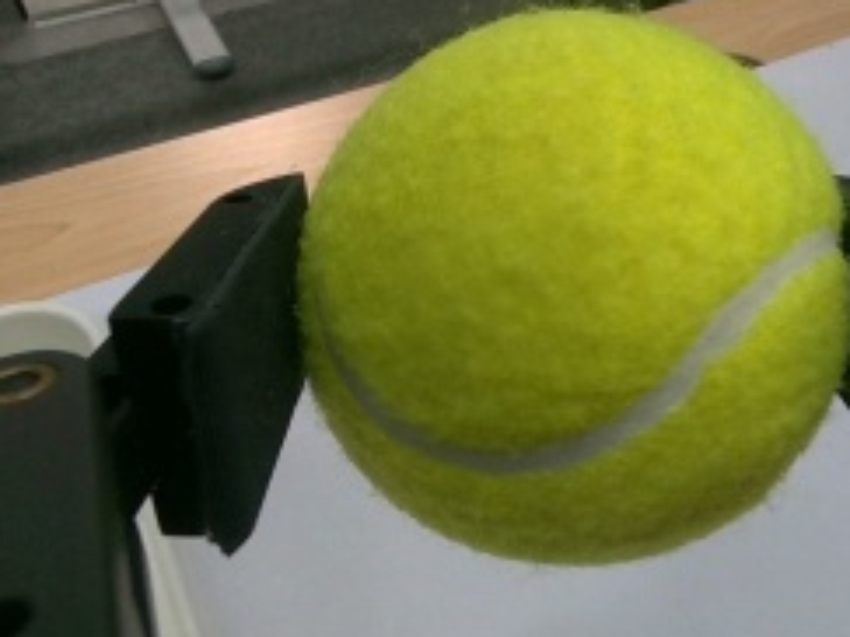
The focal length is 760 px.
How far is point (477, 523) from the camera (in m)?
0.072
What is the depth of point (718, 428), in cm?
6.6
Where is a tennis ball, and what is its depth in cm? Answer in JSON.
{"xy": [571, 271], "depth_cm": 6.1}
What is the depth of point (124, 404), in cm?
7.6
